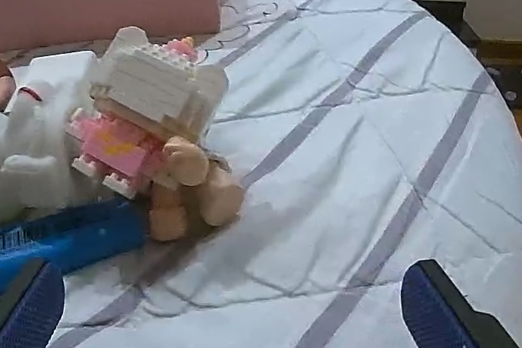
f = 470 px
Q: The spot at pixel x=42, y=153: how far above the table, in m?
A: 0.03 m
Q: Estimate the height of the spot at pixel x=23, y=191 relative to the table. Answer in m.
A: 0.02 m
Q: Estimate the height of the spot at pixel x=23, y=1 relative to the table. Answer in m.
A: 0.03 m
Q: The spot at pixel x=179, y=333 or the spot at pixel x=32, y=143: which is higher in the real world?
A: the spot at pixel x=32, y=143
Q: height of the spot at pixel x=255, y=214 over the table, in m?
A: 0.00 m
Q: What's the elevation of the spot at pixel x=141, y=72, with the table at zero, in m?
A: 0.05 m
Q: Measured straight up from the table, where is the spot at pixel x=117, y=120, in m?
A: 0.04 m
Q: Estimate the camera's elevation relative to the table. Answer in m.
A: 0.13 m
